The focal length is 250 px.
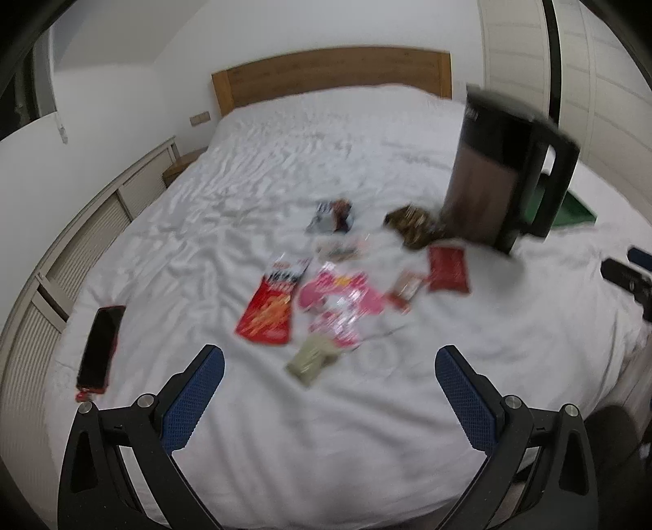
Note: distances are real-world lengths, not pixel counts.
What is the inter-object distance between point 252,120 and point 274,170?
0.888 meters

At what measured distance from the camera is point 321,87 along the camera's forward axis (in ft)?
4.791

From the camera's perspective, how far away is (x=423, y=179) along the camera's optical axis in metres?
0.471

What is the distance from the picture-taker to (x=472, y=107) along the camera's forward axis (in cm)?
21.9

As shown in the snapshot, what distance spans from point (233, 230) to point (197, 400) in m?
0.361

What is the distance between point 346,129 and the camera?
33.26 inches

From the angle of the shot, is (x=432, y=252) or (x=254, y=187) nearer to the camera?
(x=432, y=252)

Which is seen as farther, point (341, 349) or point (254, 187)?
point (254, 187)

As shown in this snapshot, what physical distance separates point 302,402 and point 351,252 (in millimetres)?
203

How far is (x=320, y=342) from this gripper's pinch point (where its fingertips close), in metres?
0.119

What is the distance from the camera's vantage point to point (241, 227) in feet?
1.345

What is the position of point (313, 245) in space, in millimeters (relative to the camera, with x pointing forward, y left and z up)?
(361, 21, 42)

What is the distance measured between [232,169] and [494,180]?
26.56 inches

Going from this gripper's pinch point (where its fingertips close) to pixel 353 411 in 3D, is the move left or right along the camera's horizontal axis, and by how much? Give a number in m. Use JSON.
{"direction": "right", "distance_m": 0.023}

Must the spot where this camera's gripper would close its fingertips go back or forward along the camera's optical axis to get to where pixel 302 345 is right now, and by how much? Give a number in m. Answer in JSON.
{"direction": "forward", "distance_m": 0.107}

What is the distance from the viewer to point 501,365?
19.8cm

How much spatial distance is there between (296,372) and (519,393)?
8.98 inches

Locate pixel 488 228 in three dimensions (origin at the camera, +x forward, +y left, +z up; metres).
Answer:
(0.310, -0.238, 0.067)

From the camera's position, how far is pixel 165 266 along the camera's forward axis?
347 millimetres

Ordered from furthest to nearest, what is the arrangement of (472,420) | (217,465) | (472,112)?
(472,112)
(217,465)
(472,420)

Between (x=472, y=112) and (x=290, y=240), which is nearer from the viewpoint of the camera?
(x=472, y=112)

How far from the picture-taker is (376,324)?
0.265 m

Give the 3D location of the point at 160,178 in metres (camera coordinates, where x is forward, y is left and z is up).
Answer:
(1.413, 1.197, 0.687)

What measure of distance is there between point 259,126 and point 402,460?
54.47 inches

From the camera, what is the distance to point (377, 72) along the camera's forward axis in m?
1.397

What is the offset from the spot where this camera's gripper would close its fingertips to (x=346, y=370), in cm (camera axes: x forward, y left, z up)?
(10.3, -1.9, -5.9)

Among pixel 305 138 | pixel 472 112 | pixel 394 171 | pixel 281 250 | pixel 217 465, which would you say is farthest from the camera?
pixel 305 138
